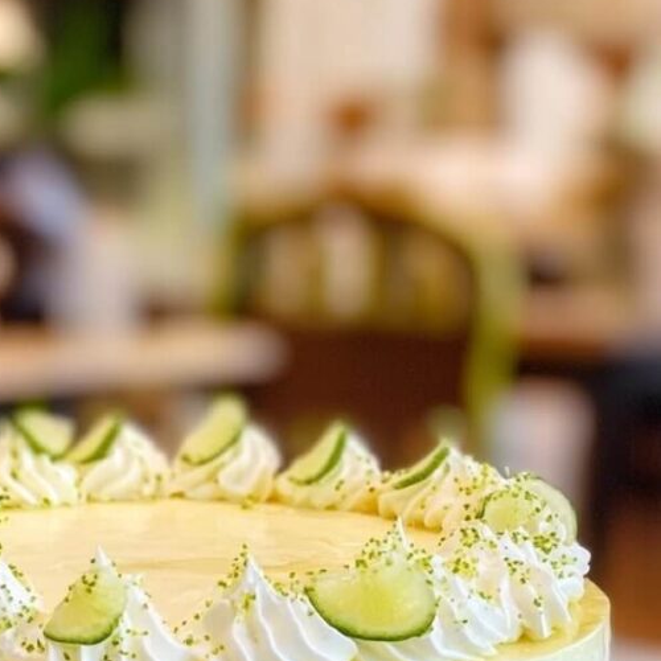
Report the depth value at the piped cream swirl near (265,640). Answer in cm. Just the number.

71.4

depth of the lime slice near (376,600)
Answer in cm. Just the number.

72.3

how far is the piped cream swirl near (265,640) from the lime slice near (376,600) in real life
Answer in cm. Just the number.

3.1

